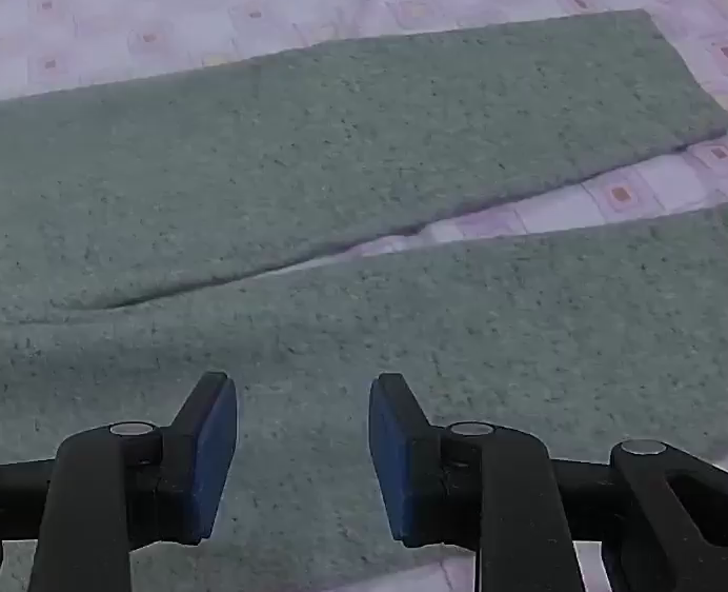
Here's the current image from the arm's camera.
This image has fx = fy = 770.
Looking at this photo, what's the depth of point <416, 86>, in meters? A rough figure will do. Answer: 0.46 m or so.
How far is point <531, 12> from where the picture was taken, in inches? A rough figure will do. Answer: 20 in or so.
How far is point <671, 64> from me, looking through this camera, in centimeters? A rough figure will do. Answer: It's roughly 46 cm from the lens.
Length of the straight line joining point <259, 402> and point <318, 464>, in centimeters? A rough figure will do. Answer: 4 cm
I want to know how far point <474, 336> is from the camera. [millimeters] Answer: Its depth is about 384 mm.
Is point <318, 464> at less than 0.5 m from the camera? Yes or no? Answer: Yes.
